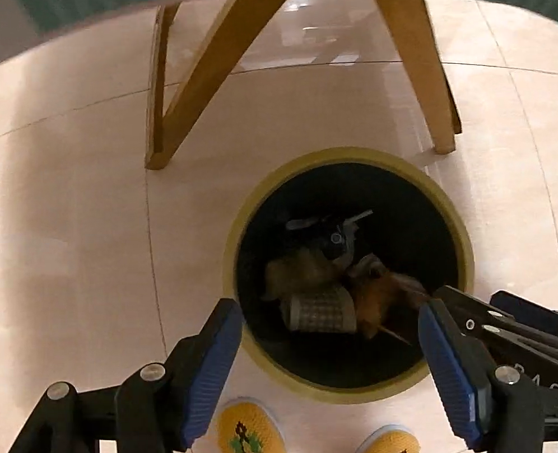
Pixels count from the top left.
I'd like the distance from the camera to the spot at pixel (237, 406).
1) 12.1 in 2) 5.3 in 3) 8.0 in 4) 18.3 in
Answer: 4)
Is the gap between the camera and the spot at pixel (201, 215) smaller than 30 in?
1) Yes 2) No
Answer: 1)
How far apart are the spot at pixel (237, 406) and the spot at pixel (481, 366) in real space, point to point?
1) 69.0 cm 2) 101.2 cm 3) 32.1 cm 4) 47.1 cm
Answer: 4)
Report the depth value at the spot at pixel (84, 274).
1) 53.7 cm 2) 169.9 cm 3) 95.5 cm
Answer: 1)
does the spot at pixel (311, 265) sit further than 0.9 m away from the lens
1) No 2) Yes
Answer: 1)
